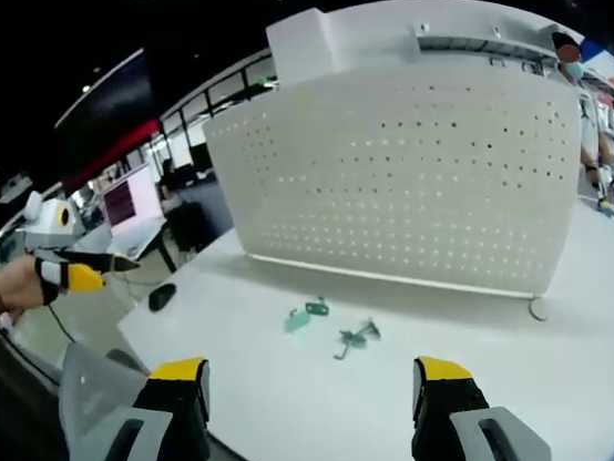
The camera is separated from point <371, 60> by 2122 millimetres.
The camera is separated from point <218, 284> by 542 millimetres.
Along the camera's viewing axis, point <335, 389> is 255 millimetres out.
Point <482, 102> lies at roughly 210 millimetres from the camera.
